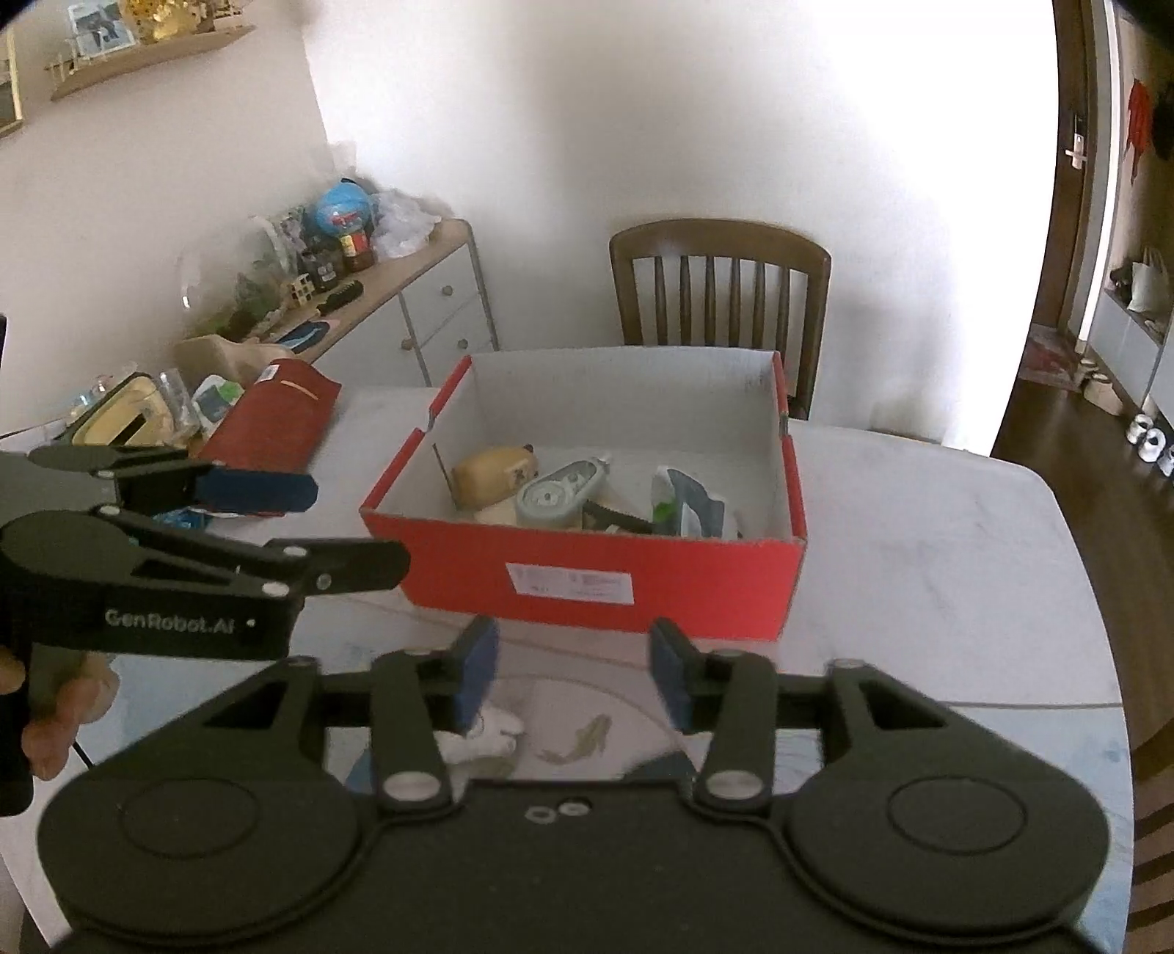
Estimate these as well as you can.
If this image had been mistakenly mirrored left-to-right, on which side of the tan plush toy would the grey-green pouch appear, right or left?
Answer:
Left.
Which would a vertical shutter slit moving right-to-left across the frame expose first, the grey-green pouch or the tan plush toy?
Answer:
The grey-green pouch.
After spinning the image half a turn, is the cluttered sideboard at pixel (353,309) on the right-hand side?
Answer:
Yes.
